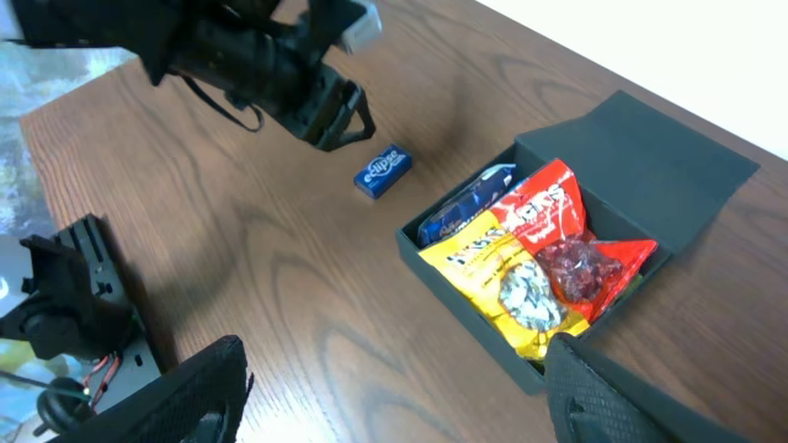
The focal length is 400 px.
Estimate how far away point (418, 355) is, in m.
0.43
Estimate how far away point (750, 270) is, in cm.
43.5
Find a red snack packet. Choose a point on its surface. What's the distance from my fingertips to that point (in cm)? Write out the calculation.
Where the fingertips would meet: at (389, 365), depth ~ 9.5 cm
Red snack packet: at (592, 266), depth ~ 39.4 cm
Ahead = object depth - fingertip depth = 39.4 - 9.5 = 29.9 cm
Right of the fingertips ~ 20.1 cm
Down from the fingertips ~ 1.2 cm
Straight-line distance = sqrt(ahead**2 + right**2 + down**2) = sqrt(29.9**2 + 20.1**2 + 1.2**2) = 36.0 cm
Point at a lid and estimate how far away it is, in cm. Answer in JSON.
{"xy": [655, 167], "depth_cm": 51.4}
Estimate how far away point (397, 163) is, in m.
0.54
